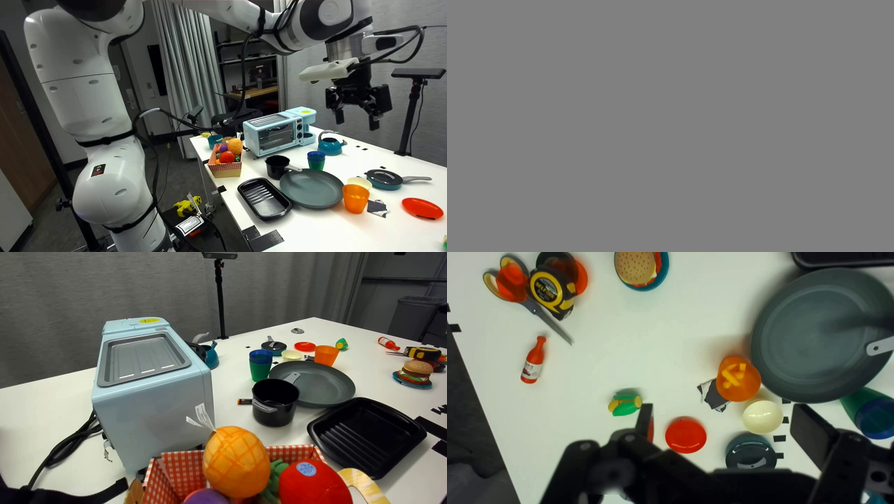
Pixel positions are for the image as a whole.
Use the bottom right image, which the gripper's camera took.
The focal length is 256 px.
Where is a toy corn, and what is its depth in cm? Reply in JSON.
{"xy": [625, 405], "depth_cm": 54.1}
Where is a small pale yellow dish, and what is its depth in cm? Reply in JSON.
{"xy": [762, 417], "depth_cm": 57.1}
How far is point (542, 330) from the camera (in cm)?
54.6
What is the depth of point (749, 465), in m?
0.597
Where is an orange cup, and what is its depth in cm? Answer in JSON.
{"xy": [744, 391], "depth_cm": 45.7}
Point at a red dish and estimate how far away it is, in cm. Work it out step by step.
Pixel: (686, 436)
Endpoints: (667, 426), (704, 444)
Size in pixels = √((704 - 667)² + (444 - 426)²) = 41 px
Real size ≈ 9.9 cm
Distance from the camera = focal length × real size / size in pixels = 256 × 9.9 / 41 = 61.8 cm
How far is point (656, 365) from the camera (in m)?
0.542
